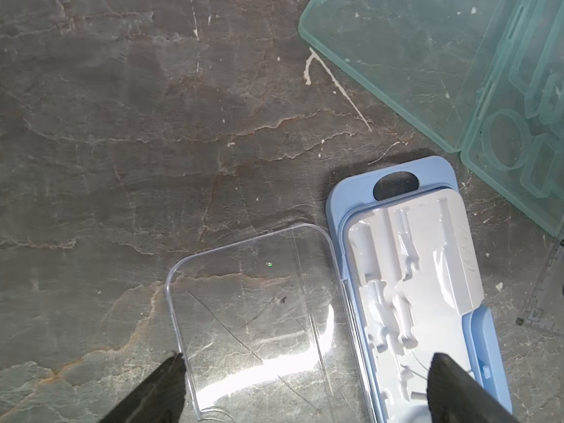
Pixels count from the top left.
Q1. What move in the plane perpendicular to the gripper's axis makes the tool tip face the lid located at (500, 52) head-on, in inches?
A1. right by 6.7 in, up by 3.6 in

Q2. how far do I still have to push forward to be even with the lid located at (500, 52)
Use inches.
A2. 8.8 in

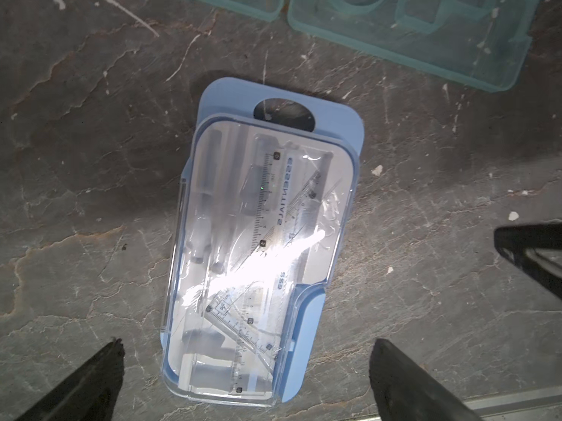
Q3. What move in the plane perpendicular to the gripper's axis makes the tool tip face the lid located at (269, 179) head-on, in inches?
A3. right by 0.5 in, up by 1.5 in

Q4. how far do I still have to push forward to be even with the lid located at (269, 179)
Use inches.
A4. 3.3 in

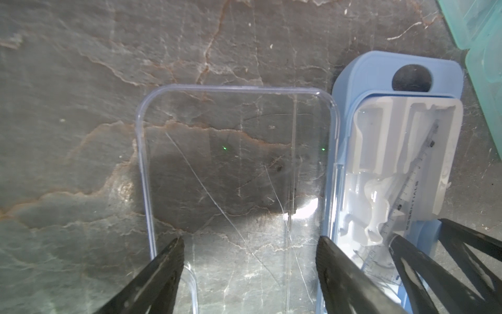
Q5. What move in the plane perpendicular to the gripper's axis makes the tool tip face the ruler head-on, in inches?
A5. right by 3.9 in, down by 1.9 in

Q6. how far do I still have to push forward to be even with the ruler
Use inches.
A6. 0.8 in

